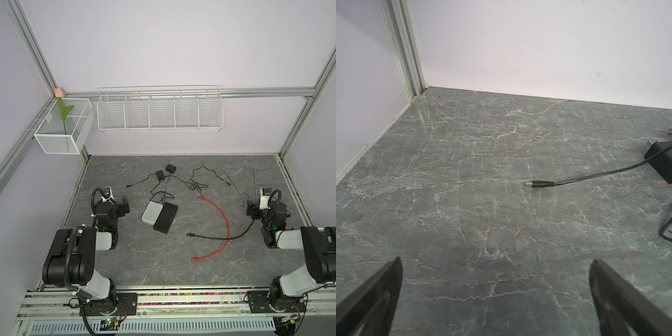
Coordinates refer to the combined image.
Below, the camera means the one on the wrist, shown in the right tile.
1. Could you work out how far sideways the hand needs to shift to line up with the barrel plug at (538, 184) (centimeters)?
6.3 cm to the right
